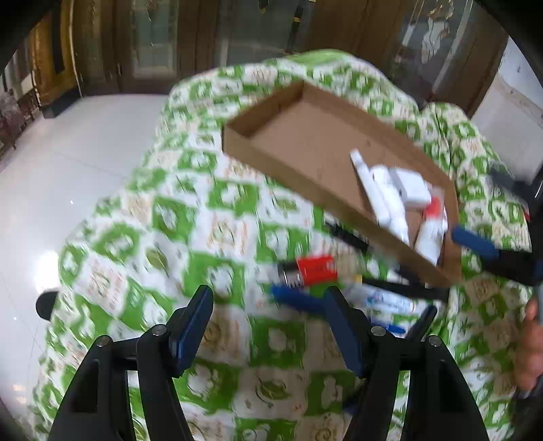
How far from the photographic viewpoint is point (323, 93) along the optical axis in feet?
0.897

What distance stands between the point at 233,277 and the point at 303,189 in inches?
3.95

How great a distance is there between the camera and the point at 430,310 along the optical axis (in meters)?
0.161

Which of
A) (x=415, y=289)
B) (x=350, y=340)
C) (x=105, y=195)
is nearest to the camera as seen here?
(x=350, y=340)

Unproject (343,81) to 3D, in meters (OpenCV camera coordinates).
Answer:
(0.124, -0.253, 0.262)

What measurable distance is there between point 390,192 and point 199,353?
0.224m

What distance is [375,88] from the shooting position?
0.826ft

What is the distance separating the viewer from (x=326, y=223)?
0.187 meters

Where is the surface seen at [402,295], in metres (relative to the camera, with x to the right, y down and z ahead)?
(0.129, 0.060, 0.164)

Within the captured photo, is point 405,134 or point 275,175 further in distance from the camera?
point 405,134

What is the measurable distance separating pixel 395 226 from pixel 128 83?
2.006 m

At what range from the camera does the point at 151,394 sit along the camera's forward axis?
0.039 metres

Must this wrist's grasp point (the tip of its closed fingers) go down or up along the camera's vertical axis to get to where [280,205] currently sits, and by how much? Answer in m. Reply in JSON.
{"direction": "up", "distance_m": 0.060}

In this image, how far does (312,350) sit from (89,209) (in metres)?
0.940

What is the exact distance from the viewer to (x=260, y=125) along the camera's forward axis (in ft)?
0.783

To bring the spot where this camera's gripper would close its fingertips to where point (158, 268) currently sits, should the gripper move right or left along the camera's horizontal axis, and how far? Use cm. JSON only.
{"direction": "left", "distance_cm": 7.6}

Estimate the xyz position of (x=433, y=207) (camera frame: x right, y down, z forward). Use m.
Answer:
(0.227, -0.036, 0.220)

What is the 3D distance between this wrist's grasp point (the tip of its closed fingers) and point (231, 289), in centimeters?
2.9

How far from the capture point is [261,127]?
9.35 inches

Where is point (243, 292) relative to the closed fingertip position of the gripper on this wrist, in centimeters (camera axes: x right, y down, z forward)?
(-1.7, 0.7, 1.4)

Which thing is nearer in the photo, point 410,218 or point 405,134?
point 410,218

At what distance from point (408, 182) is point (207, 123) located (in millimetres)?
269

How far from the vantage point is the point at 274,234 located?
6.74 inches

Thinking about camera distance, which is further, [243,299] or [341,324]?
[243,299]

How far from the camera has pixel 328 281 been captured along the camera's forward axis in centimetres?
16.3

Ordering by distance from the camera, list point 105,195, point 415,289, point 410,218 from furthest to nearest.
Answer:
1. point 105,195
2. point 410,218
3. point 415,289

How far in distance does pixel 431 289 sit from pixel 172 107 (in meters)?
0.470
